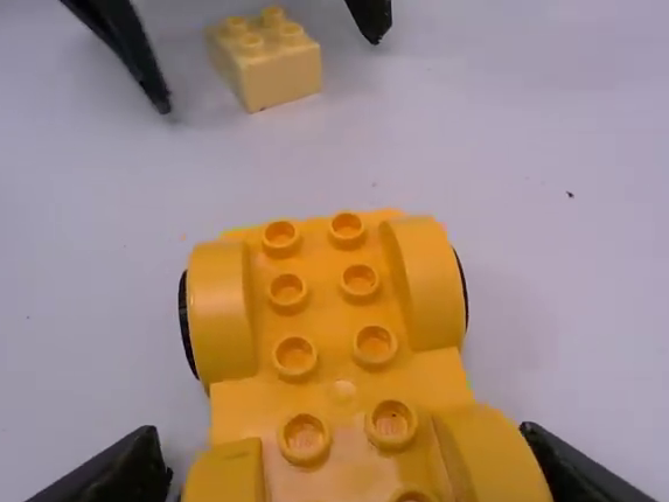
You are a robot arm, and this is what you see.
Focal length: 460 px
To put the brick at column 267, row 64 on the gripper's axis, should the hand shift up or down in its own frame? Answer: up
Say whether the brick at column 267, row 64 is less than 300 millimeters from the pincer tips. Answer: yes
